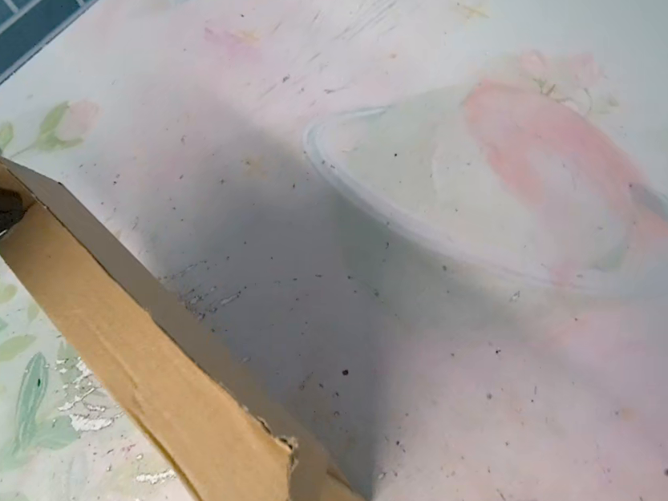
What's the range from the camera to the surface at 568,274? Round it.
Approximately 14 inches
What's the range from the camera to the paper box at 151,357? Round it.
Approximately 9 inches
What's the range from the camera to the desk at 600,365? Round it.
Approximately 13 inches
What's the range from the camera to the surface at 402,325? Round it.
Approximately 14 inches
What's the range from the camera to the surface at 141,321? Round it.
Approximately 9 inches
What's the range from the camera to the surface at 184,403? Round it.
Approximately 8 inches
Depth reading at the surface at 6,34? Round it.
Approximately 23 inches
